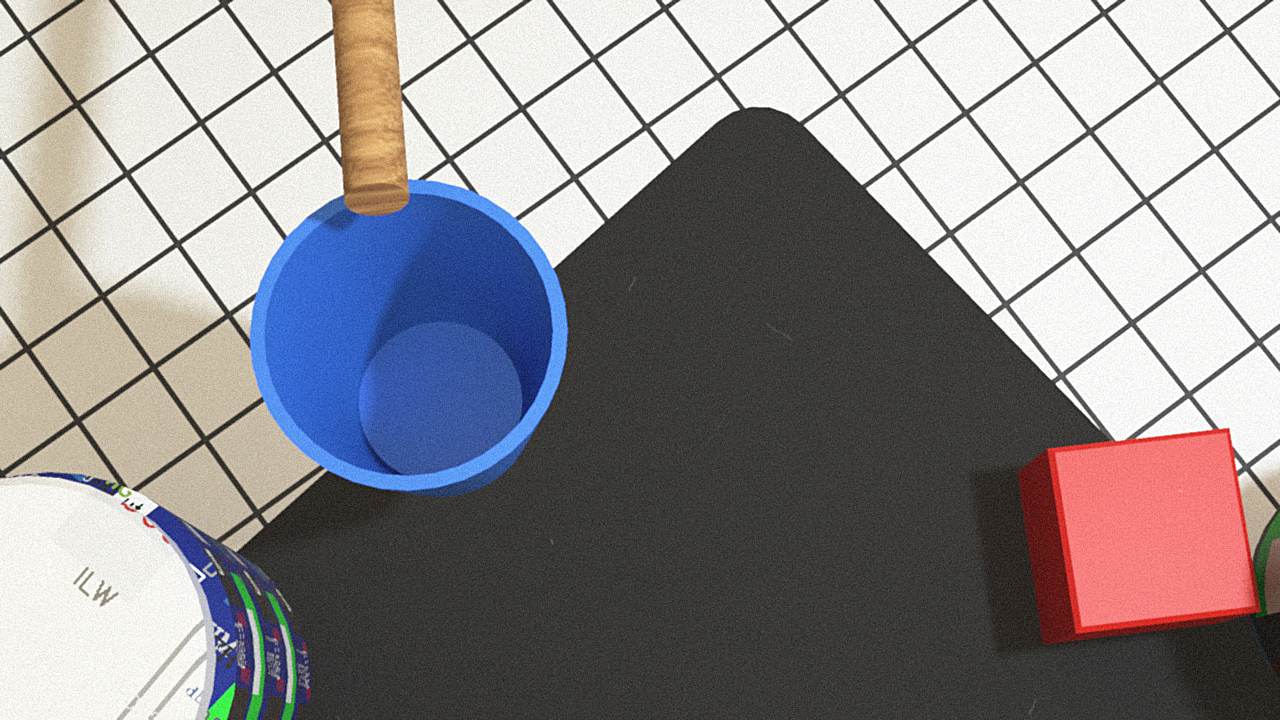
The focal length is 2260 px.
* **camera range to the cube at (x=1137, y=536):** 22.5 in.
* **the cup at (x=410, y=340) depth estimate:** 21.8 in.
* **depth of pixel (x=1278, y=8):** 25.5 in.
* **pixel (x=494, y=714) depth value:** 23.9 in.
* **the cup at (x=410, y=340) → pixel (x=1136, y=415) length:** 8.2 in.
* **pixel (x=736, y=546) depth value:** 24.3 in.
